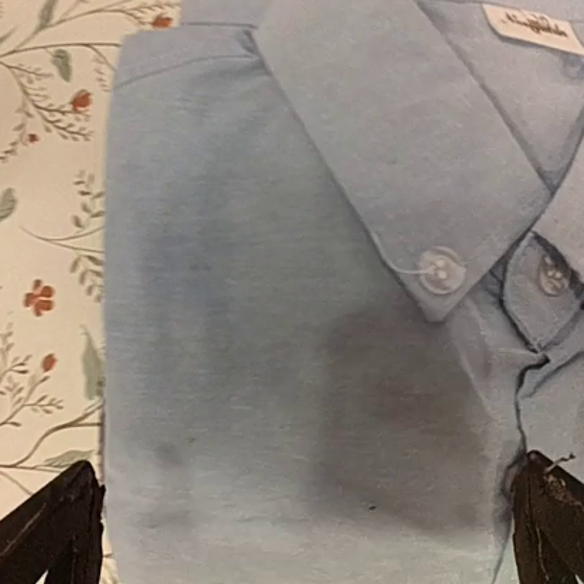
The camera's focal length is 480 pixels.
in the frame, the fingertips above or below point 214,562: Above
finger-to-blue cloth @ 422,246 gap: 6.2 centimeters
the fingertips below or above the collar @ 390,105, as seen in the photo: Below
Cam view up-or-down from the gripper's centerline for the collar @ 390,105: Up
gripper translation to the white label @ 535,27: 7.2 centimeters right, then 9.3 centimeters up, then 8.1 centimeters forward
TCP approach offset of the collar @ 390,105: 5.9 centimeters
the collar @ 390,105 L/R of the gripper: Right
